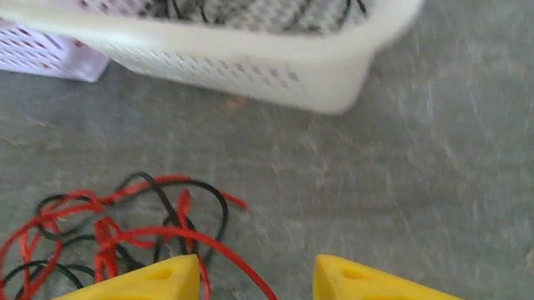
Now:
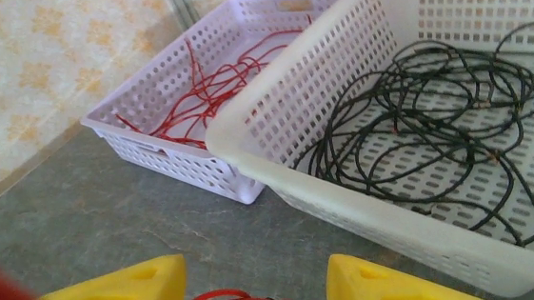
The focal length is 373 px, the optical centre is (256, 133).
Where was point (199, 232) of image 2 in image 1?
[44, 122]
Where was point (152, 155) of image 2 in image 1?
out of view
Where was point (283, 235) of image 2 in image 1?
[131, 105]
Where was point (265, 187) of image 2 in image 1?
[109, 60]
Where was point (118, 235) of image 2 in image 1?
out of view
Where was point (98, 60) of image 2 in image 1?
out of view
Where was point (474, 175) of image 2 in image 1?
[315, 2]
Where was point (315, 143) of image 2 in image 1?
[158, 0]
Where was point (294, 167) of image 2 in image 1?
hidden
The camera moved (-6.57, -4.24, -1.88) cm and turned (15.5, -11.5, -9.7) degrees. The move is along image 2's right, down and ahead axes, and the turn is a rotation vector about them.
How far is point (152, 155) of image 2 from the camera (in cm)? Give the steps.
Same point in image 1: out of view, so can't triangulate
Depth ≈ 41.7 cm
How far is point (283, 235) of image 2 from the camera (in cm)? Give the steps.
Same point in image 1: (131, 105)
Lens distortion: small
With the camera's turn undone = (131, 105) rotated by (-15.5, 11.5, 9.7) degrees = (207, 192)
Disparity in x = 207 - 283 = -76 px
Pixels from centre = 207 - 256 = -49 px
Depth = (focal length · move right - pixels from centre · move ahead) / disparity = (373 · (-6.57) - (-49) · (-1.88)) / (-76) = (-2450.61 - 92.12) / (-76) = -2542.73 / (-76) = 33.5 cm
